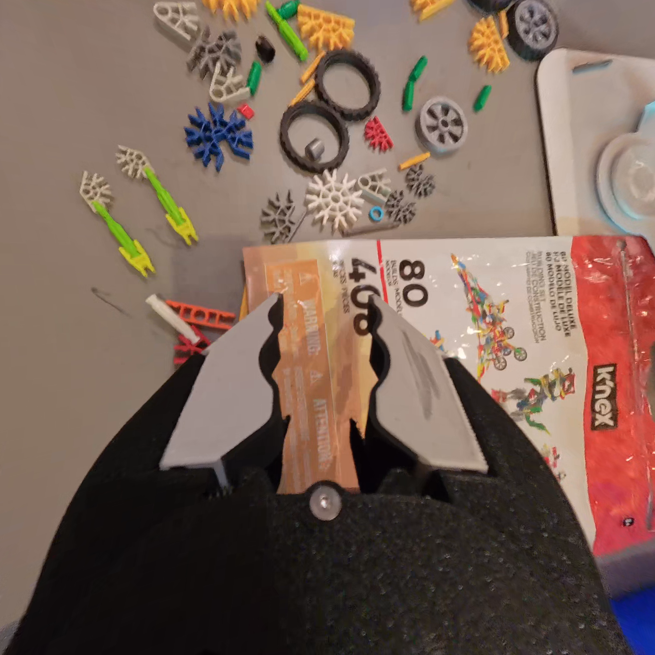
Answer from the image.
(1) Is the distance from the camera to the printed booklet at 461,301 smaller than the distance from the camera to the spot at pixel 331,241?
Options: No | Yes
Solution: No
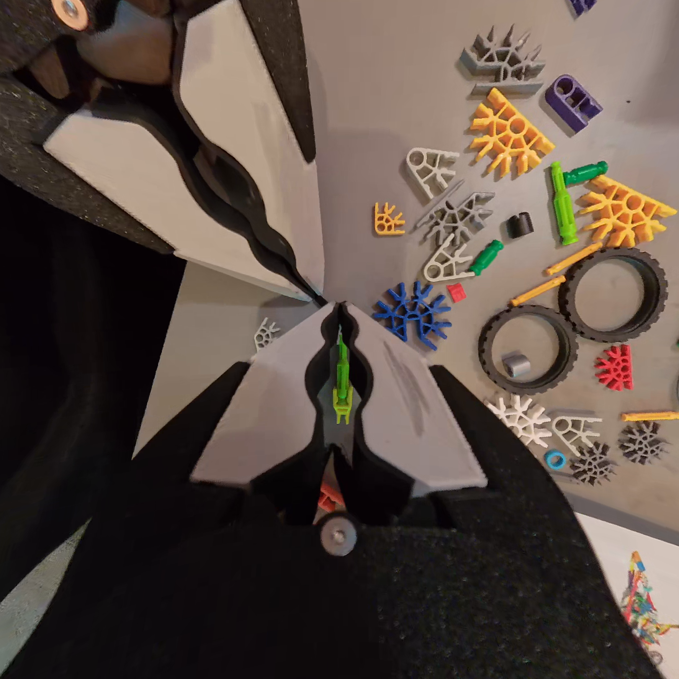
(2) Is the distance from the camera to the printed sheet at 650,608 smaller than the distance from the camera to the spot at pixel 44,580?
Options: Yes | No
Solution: Yes
